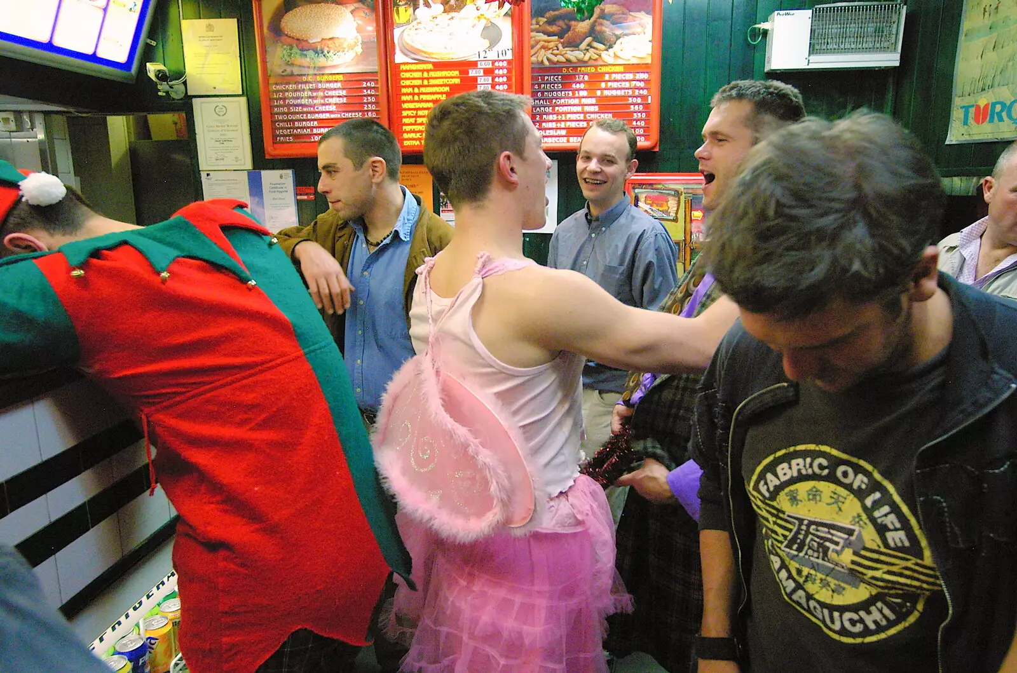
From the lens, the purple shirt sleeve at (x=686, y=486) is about 1223 mm away.
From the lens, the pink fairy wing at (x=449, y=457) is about 1122 mm away.
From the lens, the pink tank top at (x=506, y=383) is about 1127 mm away.
